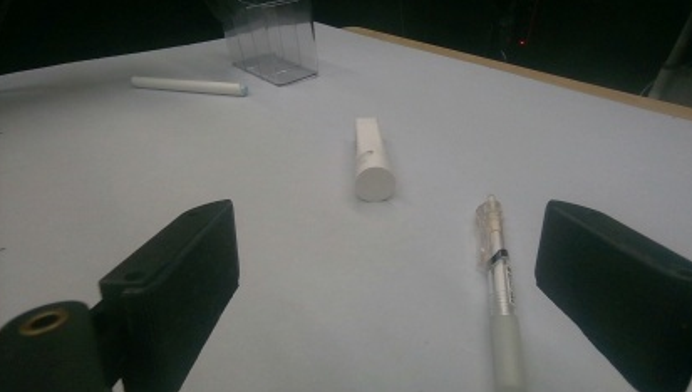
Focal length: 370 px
the depth at point (686,255) (millimetres)? 194
how far is point (528,113) from point (686,255) in real life
I need it in millimetres. 192
How far away does point (528,113) sit from the point where this was shot (millimetres)? 350
Which is closest to the camera between point (27,104) and point (575,59)? point (27,104)
Range to point (339,15) (millimetres)? 910
Is point (659,238) more distant from the camera than 130 mm? Answer yes or no. Yes.
I want to know how far point (575,59) is from point (339,15). I need it in millimetres. 1469
Measure how far point (659,238) and point (193,51) are from each other. I need it in millimetres. 586
